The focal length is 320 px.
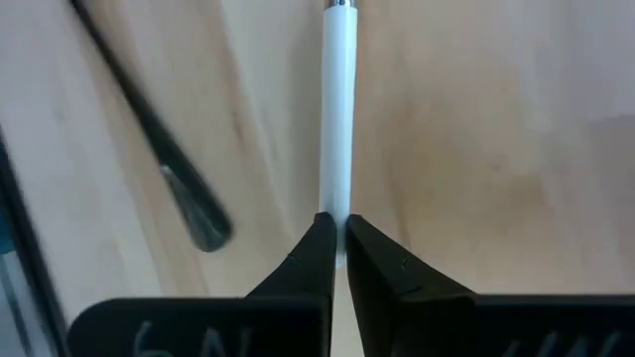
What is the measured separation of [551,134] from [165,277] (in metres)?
0.155

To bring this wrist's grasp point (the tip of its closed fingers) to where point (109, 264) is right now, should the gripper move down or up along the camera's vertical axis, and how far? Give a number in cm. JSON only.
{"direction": "down", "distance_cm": 2.2}

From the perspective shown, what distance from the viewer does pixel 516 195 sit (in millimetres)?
99

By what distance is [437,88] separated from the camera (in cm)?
10.0

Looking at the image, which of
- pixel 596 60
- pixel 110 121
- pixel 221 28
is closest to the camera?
pixel 596 60

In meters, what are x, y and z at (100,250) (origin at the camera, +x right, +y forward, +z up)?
(-0.101, 0.151, -0.034)

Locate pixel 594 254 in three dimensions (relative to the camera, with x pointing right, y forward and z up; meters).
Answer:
(0.084, 0.096, -0.023)

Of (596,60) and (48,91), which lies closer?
(596,60)

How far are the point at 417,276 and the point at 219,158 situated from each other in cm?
8.7

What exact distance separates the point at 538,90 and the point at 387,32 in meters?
0.048

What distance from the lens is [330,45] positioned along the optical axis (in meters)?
0.094

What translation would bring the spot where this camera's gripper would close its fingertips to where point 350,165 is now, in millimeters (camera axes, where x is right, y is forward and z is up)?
(0, -11, 23)

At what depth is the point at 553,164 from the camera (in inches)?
3.75

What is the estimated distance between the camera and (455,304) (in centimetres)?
4.3

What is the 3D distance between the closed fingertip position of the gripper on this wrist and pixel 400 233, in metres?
0.018

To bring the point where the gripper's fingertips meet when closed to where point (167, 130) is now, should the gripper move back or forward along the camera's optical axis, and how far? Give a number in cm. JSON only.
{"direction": "forward", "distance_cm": 2.1}

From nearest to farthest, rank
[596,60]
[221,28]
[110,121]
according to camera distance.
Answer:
[596,60]
[221,28]
[110,121]

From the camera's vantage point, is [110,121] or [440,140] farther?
[110,121]

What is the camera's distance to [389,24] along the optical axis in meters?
0.101

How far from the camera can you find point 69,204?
152 millimetres

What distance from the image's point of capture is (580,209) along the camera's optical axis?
95 millimetres

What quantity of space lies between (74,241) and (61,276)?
0.023 meters

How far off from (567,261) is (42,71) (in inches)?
8.53

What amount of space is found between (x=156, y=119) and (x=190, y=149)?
0.020 m

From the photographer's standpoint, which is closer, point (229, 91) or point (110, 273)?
point (229, 91)

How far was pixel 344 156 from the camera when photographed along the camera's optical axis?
97 mm

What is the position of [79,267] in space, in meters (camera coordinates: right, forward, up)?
(-0.115, 0.157, -0.043)
